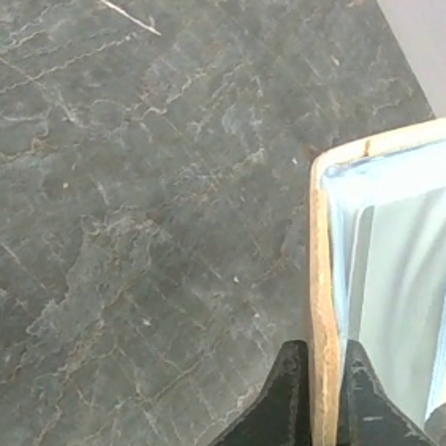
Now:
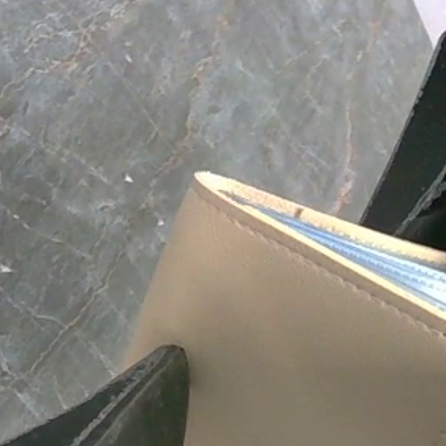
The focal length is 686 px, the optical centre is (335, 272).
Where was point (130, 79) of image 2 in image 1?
[243, 213]
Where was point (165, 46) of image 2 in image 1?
[269, 194]
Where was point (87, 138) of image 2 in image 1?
[210, 246]
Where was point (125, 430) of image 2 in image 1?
on the gripper
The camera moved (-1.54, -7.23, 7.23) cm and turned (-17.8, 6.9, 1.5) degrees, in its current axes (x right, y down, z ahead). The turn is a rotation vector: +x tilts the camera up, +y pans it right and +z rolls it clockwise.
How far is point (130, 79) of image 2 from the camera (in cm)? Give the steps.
Same point in image 1: (243, 213)
Lens distortion: small
With the camera's turn undone = (243, 213) rotated by (17.8, -6.9, -1.5) degrees = (141, -16)
Parallax in y = -16 - 79 = -95 px
Pixels from centre = -16 - 272 = -288 px
Depth = (focal length * move down - pixels from centre * move ahead) / parallax = (686 * (-7.23) - (-288) * 7.23) / (-95) = (-4959.78 - (-2082.24)) / (-95) = -2877.54 / (-95) = 30.3 cm
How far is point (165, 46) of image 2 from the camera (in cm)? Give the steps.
Same point in image 1: (269, 194)
Lens distortion: small
With the camera's turn undone = (269, 194) rotated by (17.8, -6.9, -1.5) degrees = (168, -39)
Parallax in y = -39 - 46 = -85 px
Pixels from centre = -39 - 272 = -311 px
Depth = (focal length * move down - pixels from centre * move ahead) / parallax = (686 * (-7.23) - (-311) * 7.23) / (-85) = (-4959.78 - (-2248.53)) / (-85) = -2711.25 / (-85) = 31.9 cm
